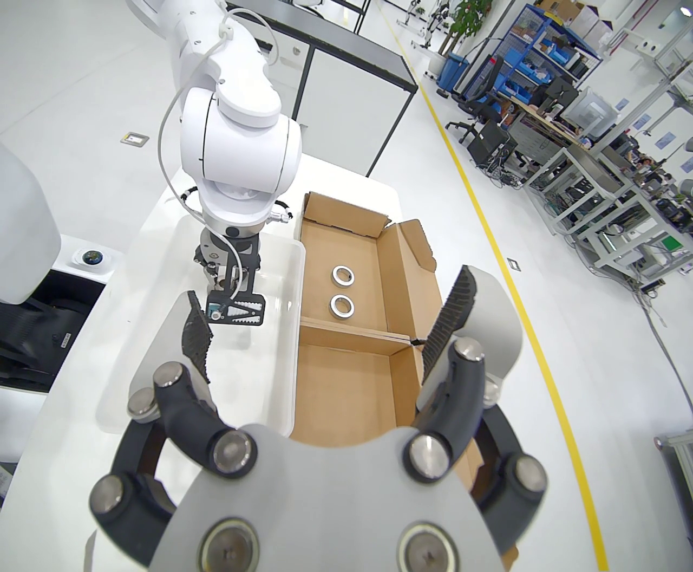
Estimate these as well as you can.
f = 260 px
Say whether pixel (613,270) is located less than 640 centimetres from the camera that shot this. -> Yes.
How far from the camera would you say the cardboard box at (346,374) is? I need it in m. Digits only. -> 0.452
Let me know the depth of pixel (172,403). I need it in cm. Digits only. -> 7.0
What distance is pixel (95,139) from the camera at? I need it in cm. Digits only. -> 141.6
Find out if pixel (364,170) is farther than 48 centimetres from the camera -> Yes.
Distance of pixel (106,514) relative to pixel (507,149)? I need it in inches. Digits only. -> 166.8
